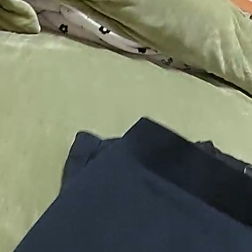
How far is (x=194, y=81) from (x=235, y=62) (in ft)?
0.41

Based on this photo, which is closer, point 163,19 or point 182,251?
point 182,251

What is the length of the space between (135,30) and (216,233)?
52.4cm

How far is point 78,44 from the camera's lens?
70.1cm

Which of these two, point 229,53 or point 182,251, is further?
point 229,53

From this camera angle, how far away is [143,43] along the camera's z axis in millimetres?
701

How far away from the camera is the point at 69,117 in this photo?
1.383 feet

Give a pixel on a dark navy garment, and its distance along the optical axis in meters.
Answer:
(155, 251), 0.238 meters

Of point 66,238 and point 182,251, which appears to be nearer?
point 66,238

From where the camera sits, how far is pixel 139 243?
0.783 ft

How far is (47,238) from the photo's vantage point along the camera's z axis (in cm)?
21.0

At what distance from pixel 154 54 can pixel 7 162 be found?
512 millimetres

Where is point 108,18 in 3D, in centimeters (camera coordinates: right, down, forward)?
(-3.8, -26.0, 67.6)

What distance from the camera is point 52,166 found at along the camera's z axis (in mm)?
327

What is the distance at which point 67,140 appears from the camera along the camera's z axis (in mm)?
374

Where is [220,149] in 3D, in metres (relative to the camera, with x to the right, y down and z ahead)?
(0.158, 0.035, 0.479)

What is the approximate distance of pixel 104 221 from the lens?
0.801 feet

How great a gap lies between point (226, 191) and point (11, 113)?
0.30 meters
